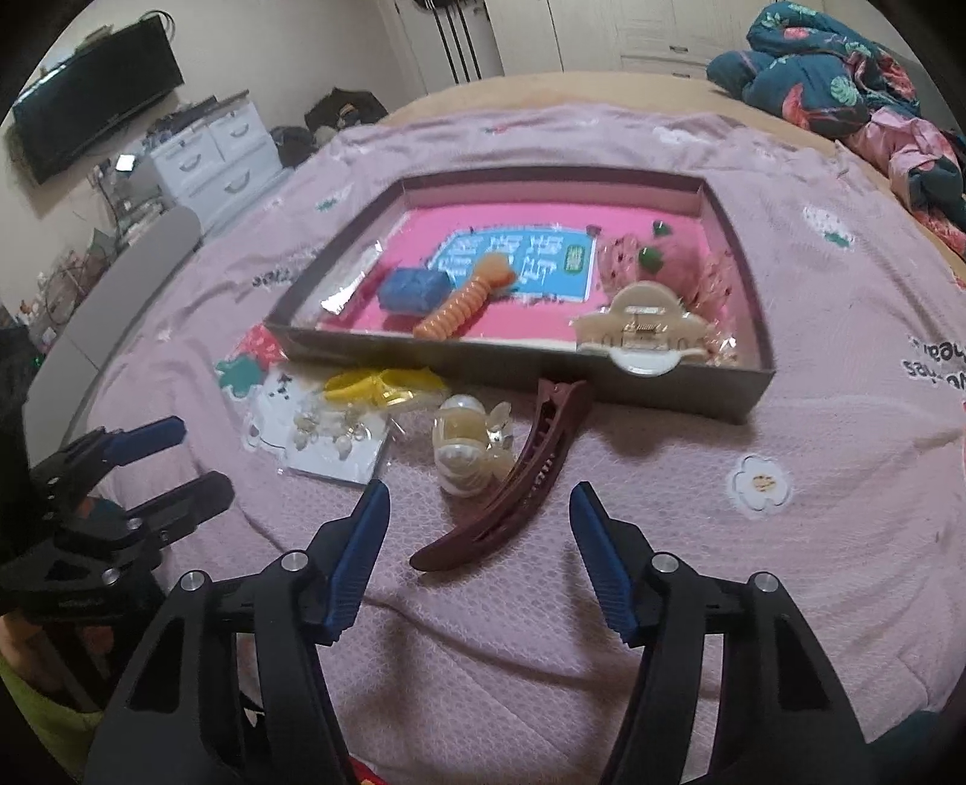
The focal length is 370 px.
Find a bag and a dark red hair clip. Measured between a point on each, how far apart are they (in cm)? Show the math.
Bag: pixel (381, 384), depth ≈ 17.9 cm
Dark red hair clip: pixel (514, 480), depth ≈ 14.0 cm
Gap across the image ≈ 7.3 cm
Depth gap = 17.9 − 14.0 = 3.9 cm
Straight-line distance = √(gap across the image² + depth gap²) = √(7.3² + 3.9²) = 8.3 cm
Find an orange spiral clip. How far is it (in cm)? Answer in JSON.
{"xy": [465, 305], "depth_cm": 22.2}
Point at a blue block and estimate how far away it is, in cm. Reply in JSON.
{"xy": [415, 290], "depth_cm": 22.3}
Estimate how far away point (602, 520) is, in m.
0.090
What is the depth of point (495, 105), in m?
0.686
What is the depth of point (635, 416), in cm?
16.8
